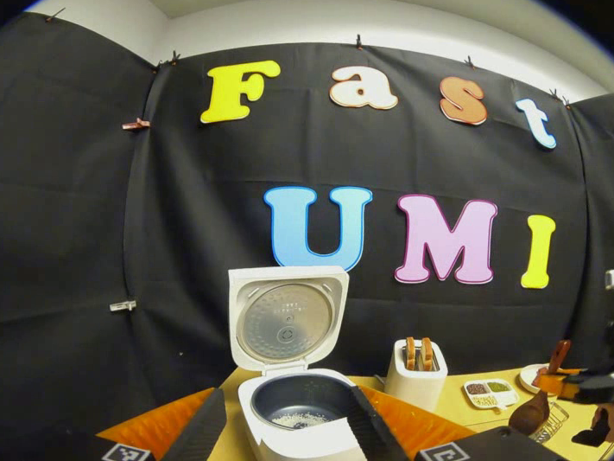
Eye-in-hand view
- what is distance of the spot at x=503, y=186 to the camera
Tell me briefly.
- Its depth is about 78.6 centimeters.
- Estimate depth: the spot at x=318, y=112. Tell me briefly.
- About 86.6 centimeters from the camera.
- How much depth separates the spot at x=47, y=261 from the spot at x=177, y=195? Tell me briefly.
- Just about 36.4 centimeters.
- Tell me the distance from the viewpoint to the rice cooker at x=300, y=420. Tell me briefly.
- The rice cooker at x=300, y=420 sits about 45.0 centimeters away.
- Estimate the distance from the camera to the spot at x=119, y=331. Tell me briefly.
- It's roughly 73.9 centimeters from the lens.
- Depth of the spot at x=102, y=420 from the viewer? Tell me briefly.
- Estimated at 51.8 centimeters.
